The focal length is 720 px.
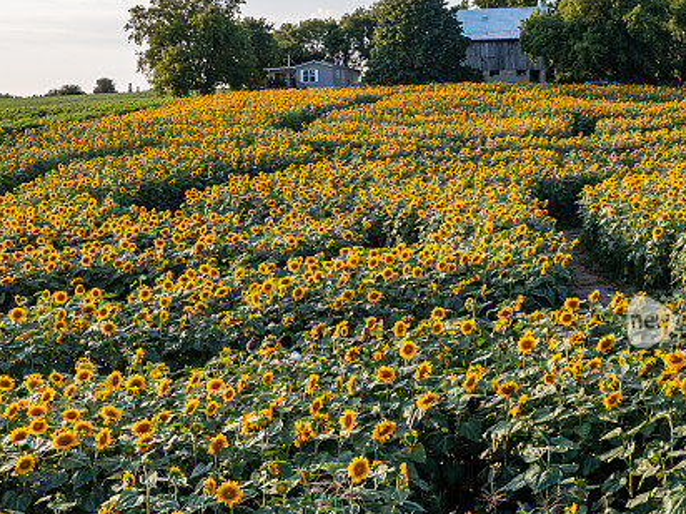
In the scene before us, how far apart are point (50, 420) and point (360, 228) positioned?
6532mm

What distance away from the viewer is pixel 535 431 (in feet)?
13.7

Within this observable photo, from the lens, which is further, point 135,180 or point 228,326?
point 135,180

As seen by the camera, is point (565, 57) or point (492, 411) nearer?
point (492, 411)

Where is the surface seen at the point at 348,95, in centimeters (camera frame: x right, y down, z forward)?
(26, -788, 3660)

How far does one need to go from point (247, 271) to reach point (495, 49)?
56.7m

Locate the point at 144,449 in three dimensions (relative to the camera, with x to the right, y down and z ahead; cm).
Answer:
(-109, 105, 385)

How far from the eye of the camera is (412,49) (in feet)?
173

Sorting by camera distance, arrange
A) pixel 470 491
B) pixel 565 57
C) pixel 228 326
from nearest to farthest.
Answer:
pixel 470 491 < pixel 228 326 < pixel 565 57

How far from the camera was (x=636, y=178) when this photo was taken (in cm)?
1217

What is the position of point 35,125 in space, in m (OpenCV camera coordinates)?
(-12.44, -5.26, 29.64)

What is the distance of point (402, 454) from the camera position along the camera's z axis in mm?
4000

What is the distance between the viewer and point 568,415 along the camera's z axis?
4.20m

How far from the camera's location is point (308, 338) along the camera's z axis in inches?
228

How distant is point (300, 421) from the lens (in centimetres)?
413

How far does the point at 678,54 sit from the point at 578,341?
48990 millimetres

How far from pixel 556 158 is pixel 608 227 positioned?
16.4ft

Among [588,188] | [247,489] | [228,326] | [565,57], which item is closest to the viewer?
[247,489]

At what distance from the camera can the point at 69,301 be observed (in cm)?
725

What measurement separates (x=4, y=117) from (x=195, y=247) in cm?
3197

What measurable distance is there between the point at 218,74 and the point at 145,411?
53.0m

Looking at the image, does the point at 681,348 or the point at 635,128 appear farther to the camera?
the point at 635,128

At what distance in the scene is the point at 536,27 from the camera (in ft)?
156
